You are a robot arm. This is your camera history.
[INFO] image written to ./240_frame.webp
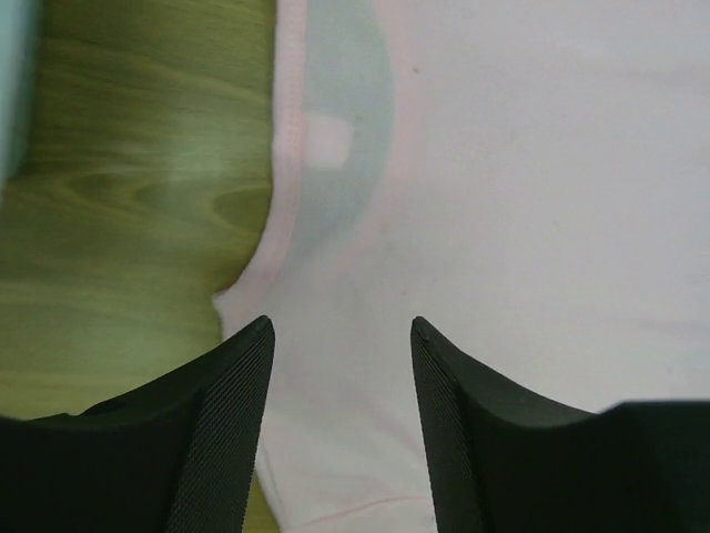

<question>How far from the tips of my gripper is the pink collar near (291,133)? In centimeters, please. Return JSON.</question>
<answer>{"answer_cm": 10.6}</answer>
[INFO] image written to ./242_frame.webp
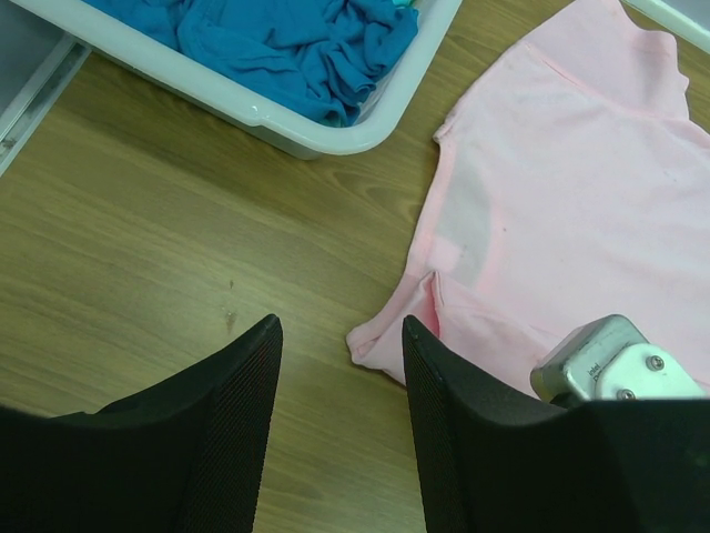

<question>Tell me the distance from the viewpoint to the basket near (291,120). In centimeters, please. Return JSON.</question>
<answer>{"answer_cm": 21.6}</answer>
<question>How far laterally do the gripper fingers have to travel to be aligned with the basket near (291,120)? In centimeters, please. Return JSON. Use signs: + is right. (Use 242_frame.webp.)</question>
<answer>{"right_cm": -2.7}</answer>
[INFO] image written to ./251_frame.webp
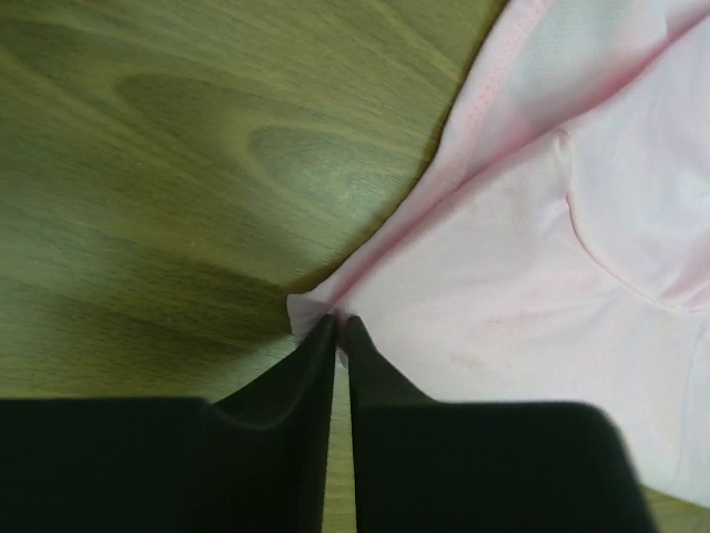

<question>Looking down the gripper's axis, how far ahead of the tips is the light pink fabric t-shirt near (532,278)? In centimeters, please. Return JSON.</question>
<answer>{"answer_cm": 3.5}</answer>
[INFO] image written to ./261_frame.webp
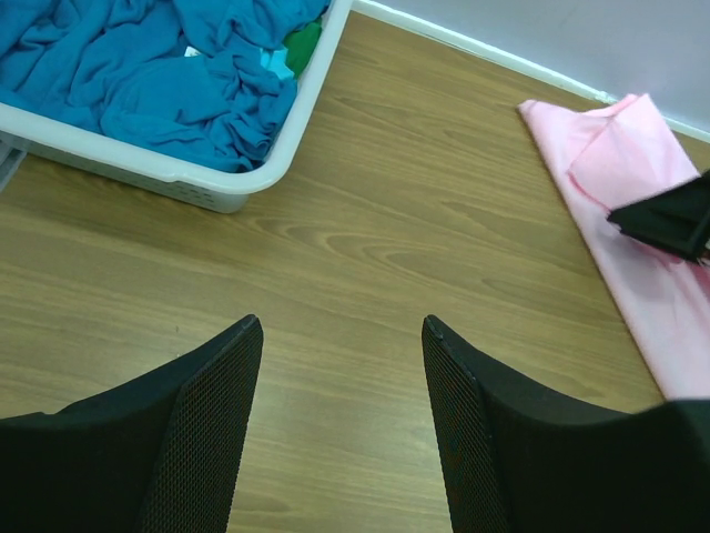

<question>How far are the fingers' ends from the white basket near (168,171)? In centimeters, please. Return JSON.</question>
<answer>{"answer_cm": 17.4}</answer>
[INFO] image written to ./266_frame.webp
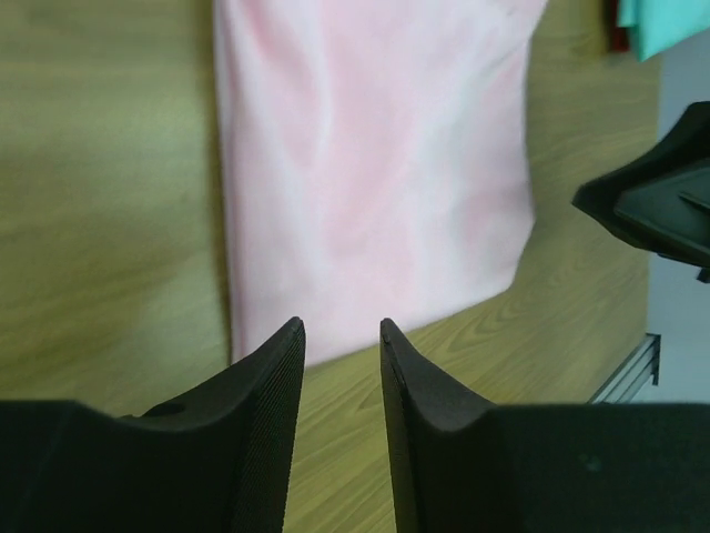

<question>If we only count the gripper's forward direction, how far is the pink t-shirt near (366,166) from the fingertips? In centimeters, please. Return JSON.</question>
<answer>{"answer_cm": 11.6}</answer>
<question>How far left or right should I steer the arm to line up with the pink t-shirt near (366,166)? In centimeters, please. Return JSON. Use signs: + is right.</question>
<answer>{"right_cm": 1.1}</answer>
